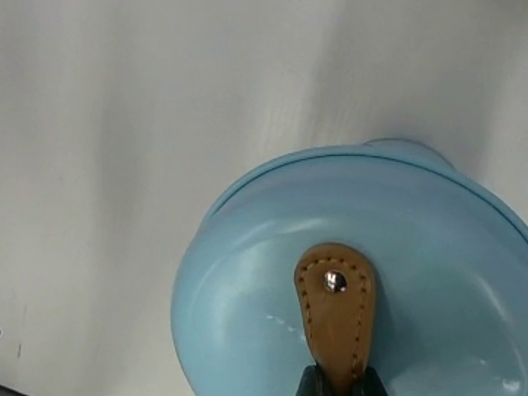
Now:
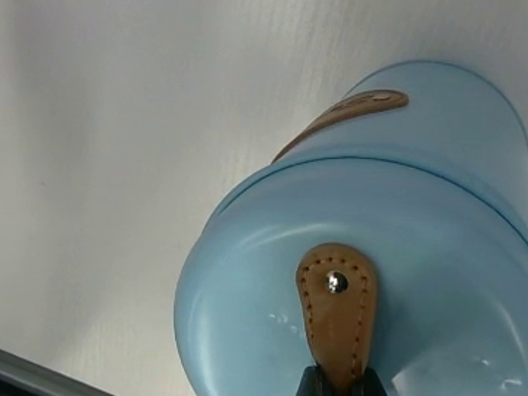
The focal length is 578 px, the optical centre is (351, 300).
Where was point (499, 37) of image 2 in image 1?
[440, 115]
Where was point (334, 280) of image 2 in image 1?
moved
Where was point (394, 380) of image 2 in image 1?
moved
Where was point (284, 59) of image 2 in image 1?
[286, 140]
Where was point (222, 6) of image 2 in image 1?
[242, 105]
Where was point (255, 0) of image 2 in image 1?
[265, 100]
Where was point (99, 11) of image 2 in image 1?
[151, 113]
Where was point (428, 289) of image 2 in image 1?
moved
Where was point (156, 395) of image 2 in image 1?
out of view
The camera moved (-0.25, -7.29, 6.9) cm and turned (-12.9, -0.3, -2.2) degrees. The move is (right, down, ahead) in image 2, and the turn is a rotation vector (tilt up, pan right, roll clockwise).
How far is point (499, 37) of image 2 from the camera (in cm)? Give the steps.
Same point in image 1: (440, 115)
Lens distortion: small
With the camera's turn undone = (440, 115) rotated by (12.9, 0.3, 2.2) degrees = (463, -38)
Disparity in y = -38 − 37 = -75 px
Pixels from centre = -38 − 300 = -338 px
Depth = (focal length × move down − pixels from centre × move ahead) / disparity = (578 × (-7.29) − (-338) × 6.9) / (-75) = (-4213.62 − (-2332.2)) / (-75) = -1881.42 / (-75) = 25.1 cm
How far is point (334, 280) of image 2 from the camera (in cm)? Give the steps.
Same point in image 1: it moved, so can't triangulate
Estimated depth ≈ 13.0 cm
